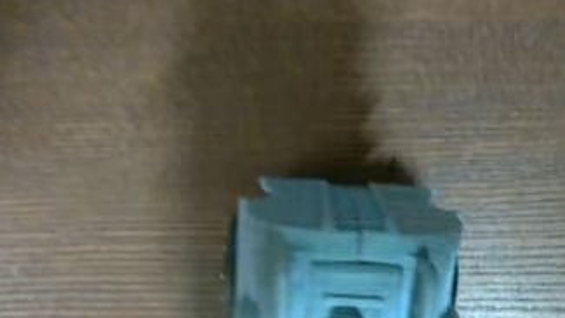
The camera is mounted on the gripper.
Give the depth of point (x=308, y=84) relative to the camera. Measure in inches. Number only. 6.7
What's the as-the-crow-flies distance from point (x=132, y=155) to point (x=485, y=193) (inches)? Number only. 4.3
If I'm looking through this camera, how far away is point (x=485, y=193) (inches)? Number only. 6.8
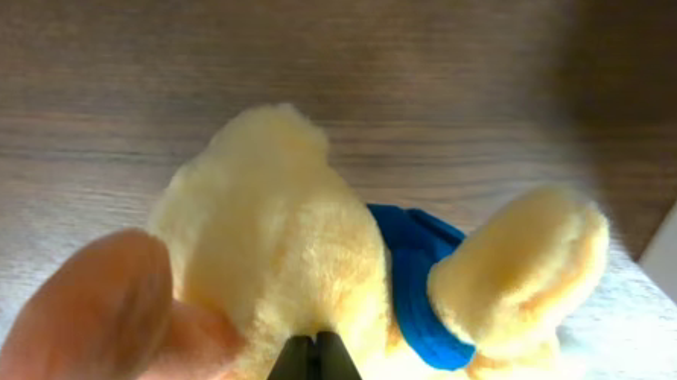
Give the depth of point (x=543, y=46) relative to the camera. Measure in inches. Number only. 7.6
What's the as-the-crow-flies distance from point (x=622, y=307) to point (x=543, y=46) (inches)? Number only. 5.1
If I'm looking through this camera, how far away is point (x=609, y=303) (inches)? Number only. 9.2
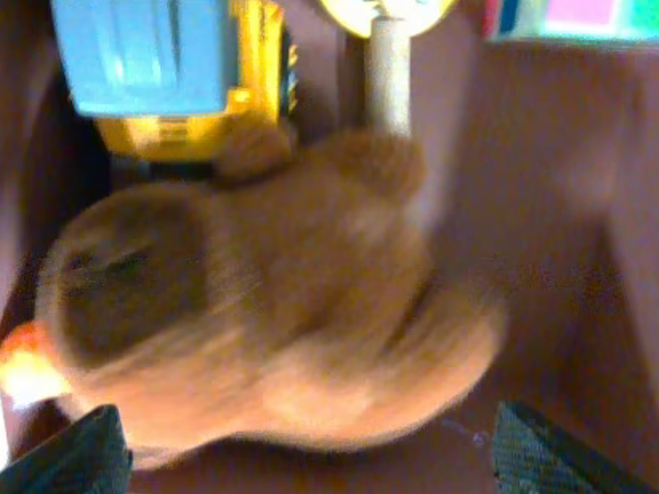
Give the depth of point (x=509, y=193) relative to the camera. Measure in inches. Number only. 7.7
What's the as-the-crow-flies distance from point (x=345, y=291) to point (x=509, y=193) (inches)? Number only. 3.9
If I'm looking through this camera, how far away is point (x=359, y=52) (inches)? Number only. 7.2
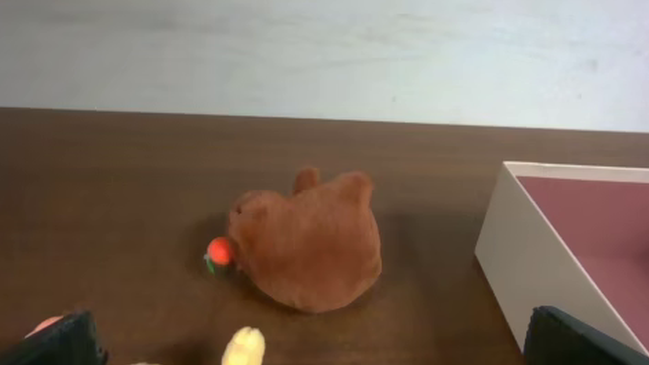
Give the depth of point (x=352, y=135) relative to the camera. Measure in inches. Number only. 23.2
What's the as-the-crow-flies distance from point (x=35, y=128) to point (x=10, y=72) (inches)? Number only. 3.9
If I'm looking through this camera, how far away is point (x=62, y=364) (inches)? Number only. 3.2
